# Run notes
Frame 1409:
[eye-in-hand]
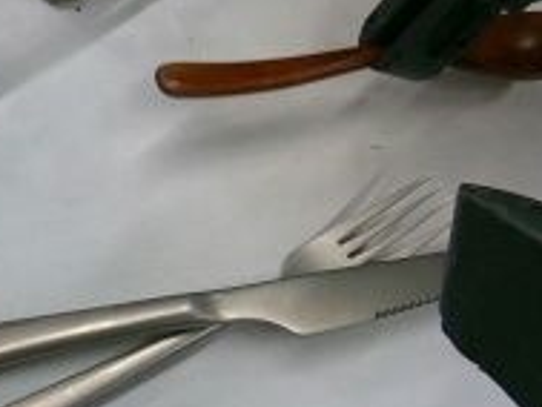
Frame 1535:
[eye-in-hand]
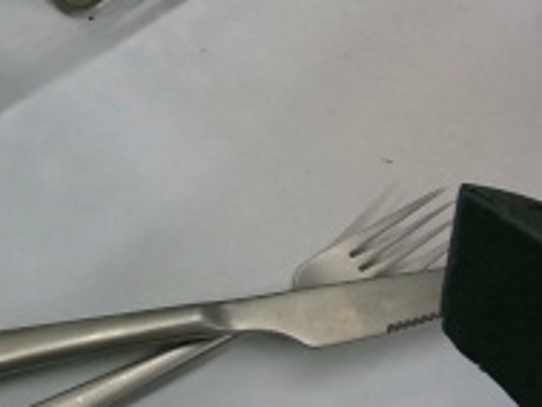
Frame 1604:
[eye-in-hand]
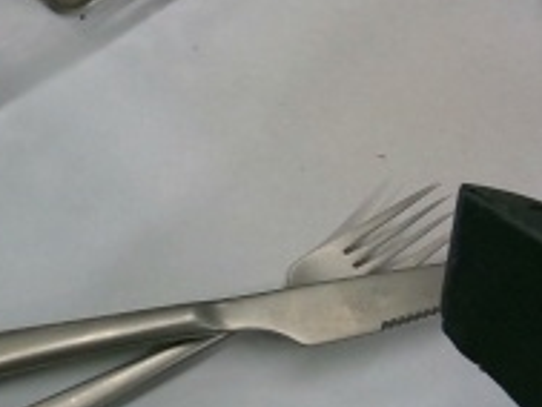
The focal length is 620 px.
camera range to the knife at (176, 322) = 0.193 m
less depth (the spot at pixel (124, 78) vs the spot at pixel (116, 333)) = the spot at pixel (116, 333)
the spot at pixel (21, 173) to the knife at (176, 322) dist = 0.081 m
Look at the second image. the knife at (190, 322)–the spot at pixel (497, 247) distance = 0.120 m
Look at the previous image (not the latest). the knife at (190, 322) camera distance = 0.195 m
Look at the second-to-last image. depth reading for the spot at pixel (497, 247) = 0.093 m
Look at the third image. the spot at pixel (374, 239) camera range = 0.237 m
